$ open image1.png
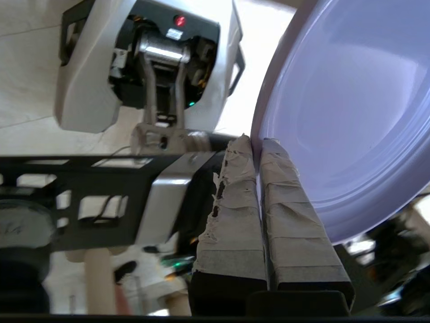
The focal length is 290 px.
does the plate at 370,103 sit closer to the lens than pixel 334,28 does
no

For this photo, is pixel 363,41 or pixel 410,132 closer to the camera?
Should be pixel 363,41.

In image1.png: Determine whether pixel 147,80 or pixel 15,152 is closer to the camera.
I'd say pixel 147,80.

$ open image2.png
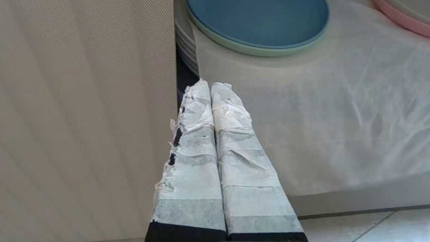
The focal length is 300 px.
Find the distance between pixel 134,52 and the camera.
The camera is 25.5 cm from pixel 134,52.

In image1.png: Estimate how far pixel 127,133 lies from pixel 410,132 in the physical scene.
approx 131.4 cm

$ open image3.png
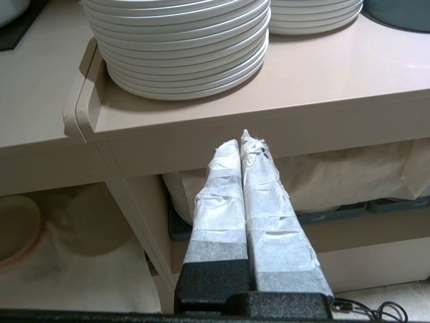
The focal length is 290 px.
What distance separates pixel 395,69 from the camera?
Roughly 37.8 cm from the viewpoint.

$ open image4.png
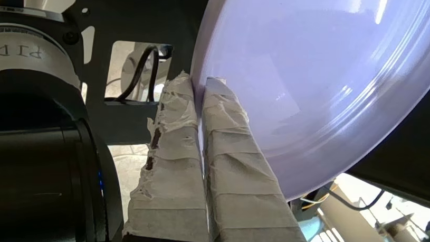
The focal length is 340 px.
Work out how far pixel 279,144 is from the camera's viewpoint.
Around 22.1 cm.

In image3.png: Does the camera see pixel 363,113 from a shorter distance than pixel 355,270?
yes

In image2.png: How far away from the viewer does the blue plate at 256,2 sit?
Somewhere near 43.2 cm.

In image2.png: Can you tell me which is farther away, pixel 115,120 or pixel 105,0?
Pixel 115,120 sits farther back.

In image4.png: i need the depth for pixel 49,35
21.9 cm from the camera.

